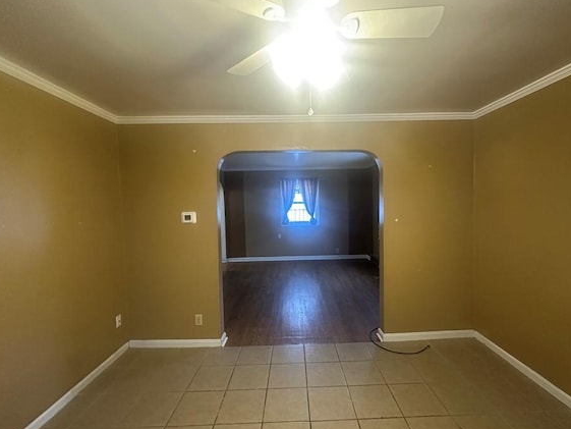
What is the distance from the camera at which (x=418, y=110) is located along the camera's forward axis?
2745mm

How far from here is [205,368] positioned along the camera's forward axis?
2.63 m

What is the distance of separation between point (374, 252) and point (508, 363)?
474cm

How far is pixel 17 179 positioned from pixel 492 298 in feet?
12.6

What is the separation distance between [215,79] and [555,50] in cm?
211

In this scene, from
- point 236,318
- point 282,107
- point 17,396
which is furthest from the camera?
point 236,318

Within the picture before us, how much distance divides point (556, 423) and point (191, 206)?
325cm

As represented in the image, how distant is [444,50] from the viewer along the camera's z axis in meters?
1.63

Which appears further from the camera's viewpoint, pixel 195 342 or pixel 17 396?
pixel 195 342

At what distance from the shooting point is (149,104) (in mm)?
2537

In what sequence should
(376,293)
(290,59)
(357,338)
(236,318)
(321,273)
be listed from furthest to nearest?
(321,273) > (376,293) > (236,318) > (357,338) > (290,59)

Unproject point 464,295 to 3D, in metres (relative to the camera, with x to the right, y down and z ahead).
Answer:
(1.89, 0.84, 2.95)

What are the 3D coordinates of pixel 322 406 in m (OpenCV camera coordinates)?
(0.27, 1.38, 2.07)

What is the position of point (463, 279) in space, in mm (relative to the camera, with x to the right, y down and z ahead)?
(1868, 681, 2938)

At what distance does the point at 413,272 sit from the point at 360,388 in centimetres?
126

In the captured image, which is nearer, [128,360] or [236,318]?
[128,360]

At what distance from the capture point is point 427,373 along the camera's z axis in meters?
2.40

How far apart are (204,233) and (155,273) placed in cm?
64

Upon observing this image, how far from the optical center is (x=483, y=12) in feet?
4.27

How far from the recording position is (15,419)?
72.0 inches

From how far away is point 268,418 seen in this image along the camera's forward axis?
1.98 m

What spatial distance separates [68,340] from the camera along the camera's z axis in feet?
7.38
